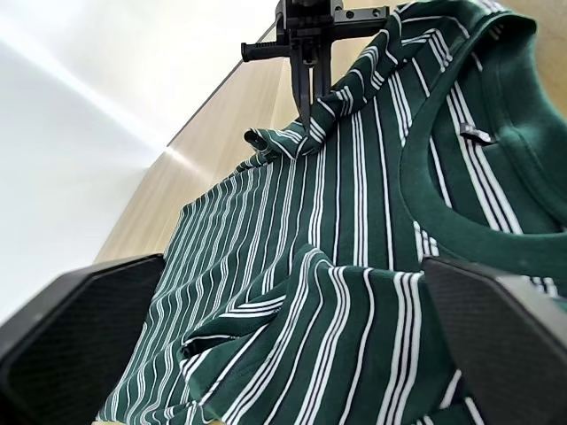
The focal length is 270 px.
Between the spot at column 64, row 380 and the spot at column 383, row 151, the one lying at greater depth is the spot at column 383, row 151.
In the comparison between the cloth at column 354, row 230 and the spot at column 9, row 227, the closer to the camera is the cloth at column 354, row 230.
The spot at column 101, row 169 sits 80.3 centimeters from the camera.
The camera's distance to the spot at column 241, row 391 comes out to 14.4 centimeters.
